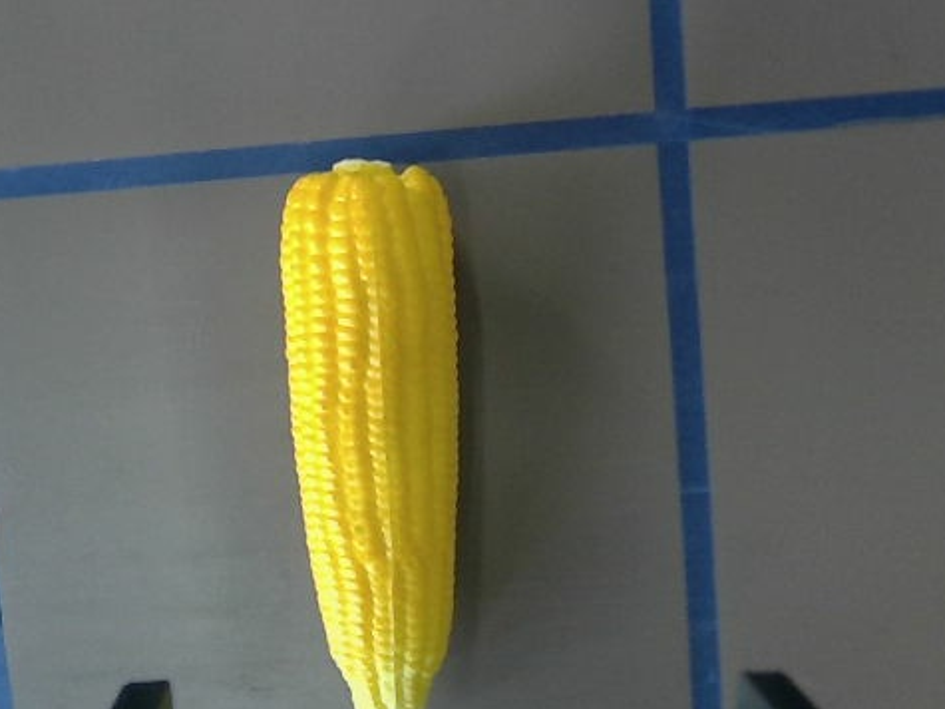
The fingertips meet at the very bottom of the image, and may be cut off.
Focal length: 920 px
Would you say the corn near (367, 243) is less than 5.8 cm from the gripper's fingertips? Answer yes or no.

no

